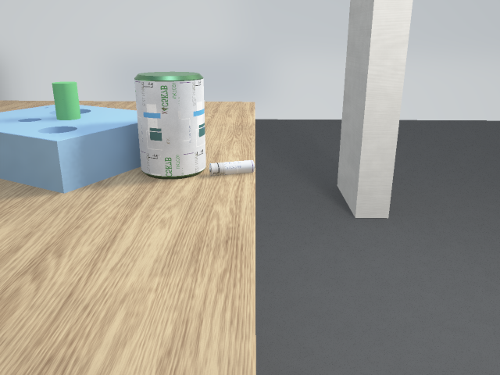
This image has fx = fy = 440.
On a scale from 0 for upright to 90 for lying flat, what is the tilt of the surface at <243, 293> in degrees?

Roughly 90 deg

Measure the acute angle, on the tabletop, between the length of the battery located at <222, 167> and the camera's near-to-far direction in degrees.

Roughly 72 deg

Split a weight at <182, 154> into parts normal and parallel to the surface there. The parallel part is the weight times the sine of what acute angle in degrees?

Roughly 90 deg

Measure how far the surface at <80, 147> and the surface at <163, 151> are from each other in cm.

Roughly 8 cm

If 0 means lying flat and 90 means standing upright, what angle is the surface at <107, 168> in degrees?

Roughly 90 deg

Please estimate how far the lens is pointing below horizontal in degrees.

Roughly 19 deg

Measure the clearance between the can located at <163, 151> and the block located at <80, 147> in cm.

Roughly 1 cm

